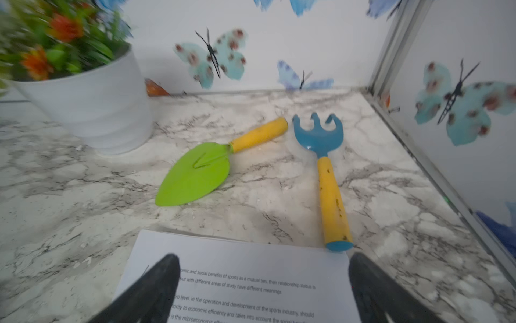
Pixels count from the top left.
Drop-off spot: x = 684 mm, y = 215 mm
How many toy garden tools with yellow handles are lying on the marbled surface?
Two tools
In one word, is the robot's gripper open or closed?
Open
Would the hand remain short of the green trowel at (195, 173) following a 20 cm forward move along its axis? Format: JSON
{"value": false}
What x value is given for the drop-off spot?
The x value for the drop-off spot is 684 mm.
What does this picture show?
A gripper's dark fingers reach over a marbled surface holding a printed sheet, a green trowel, a blue hand rake and a white pot of flowers, with butterfly decorations on the white panels behind.
